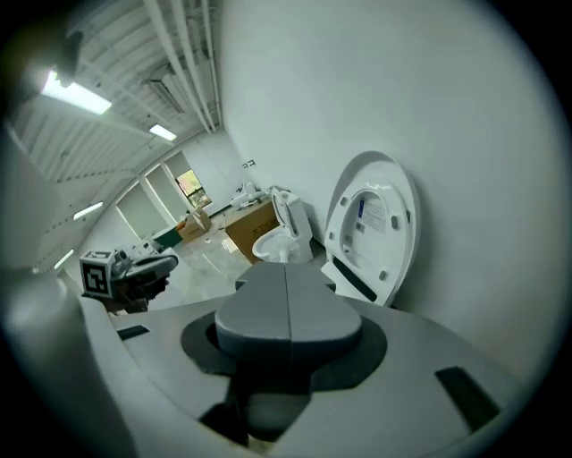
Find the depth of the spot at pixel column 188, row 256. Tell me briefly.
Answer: The spot at pixel column 188, row 256 sits 106.4 inches from the camera.
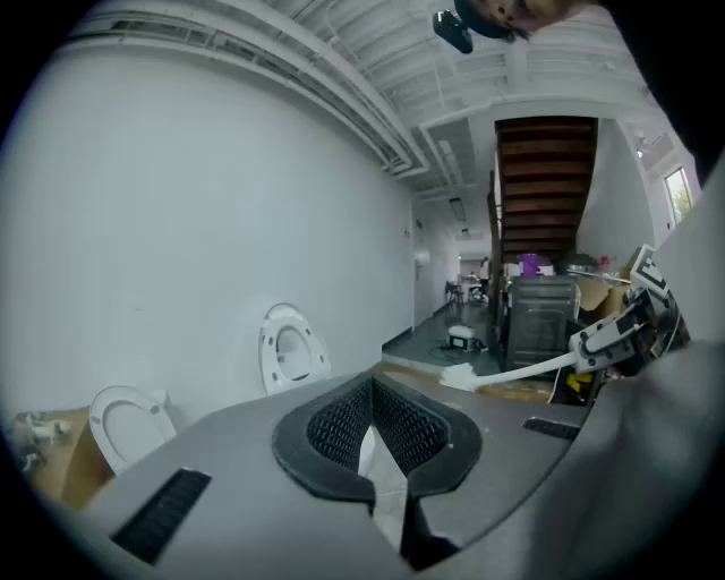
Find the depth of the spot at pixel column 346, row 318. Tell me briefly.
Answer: The spot at pixel column 346, row 318 sits 57.4 inches from the camera.
